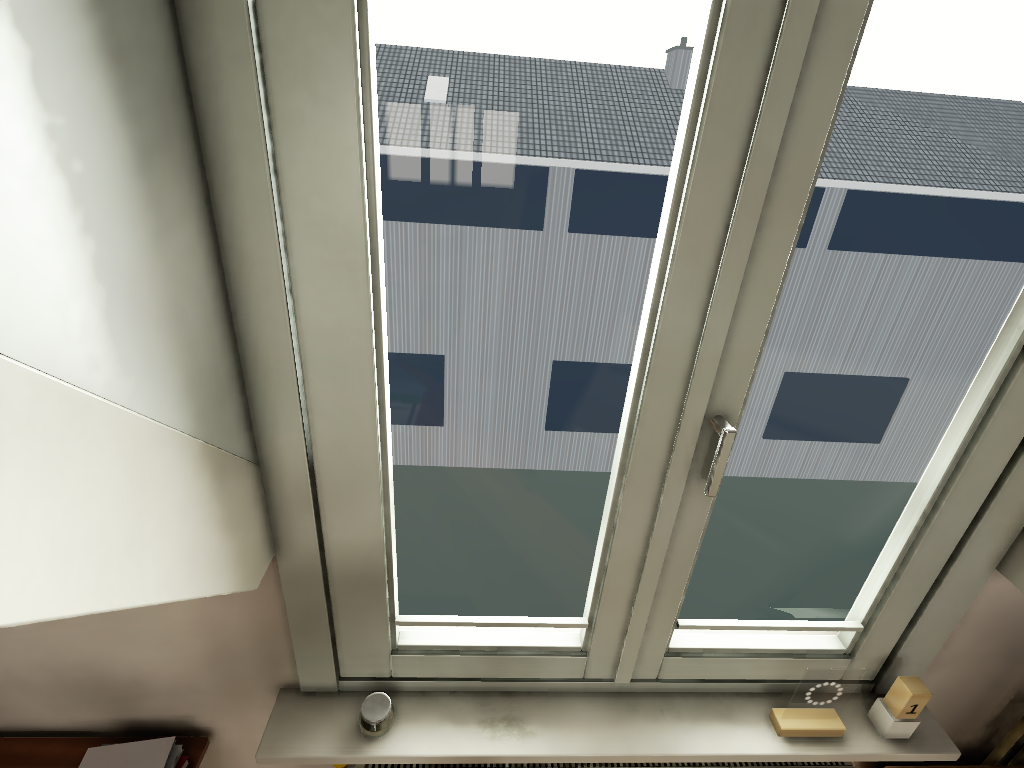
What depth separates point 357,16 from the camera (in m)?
0.567

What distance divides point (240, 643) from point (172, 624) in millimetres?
129

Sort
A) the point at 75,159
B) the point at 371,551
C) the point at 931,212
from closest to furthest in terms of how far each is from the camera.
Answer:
the point at 75,159 < the point at 371,551 < the point at 931,212

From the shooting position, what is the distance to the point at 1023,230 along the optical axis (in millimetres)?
10430

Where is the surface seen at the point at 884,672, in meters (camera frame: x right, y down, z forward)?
(0.817, 0.633, 1.121)

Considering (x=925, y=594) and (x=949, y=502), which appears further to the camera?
(x=925, y=594)

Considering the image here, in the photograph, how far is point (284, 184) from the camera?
63.0 cm

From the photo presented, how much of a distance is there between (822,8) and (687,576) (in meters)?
0.880

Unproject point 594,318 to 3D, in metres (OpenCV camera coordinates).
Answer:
(1.777, -1.411, 11.004)

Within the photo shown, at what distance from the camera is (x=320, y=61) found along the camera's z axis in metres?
0.574

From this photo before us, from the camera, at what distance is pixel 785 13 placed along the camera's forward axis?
0.565m

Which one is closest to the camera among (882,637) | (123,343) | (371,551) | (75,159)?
(75,159)

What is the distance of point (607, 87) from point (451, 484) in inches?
373.95

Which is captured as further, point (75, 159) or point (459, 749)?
point (459, 749)

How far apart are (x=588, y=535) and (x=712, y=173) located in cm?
1082.1

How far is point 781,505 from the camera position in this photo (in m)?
12.174

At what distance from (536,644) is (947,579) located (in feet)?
2.667

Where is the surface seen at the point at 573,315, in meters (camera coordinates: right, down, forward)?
(1.319, -1.469, 10.953)

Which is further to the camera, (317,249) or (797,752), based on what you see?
(797,752)

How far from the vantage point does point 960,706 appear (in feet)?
3.964

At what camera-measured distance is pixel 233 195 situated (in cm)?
62.6

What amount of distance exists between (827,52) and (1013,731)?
5.132 feet

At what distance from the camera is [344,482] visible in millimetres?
837
